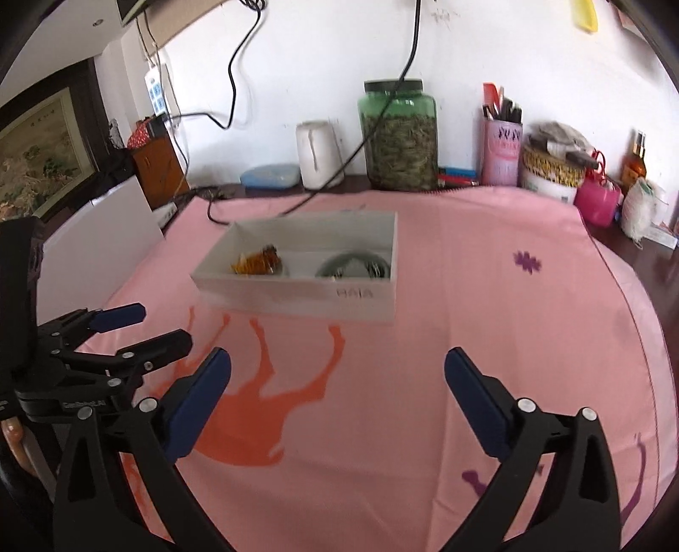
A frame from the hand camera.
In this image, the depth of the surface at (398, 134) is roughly 30.9 cm.
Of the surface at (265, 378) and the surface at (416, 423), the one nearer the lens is the surface at (416, 423).
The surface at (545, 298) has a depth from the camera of 18.4 cm.
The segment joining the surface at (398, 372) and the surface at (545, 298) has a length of 15.7 cm.
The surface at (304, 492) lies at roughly 11.5 cm from the camera.
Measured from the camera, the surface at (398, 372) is 16.9 cm away.
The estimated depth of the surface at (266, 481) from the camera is 12.2 cm.
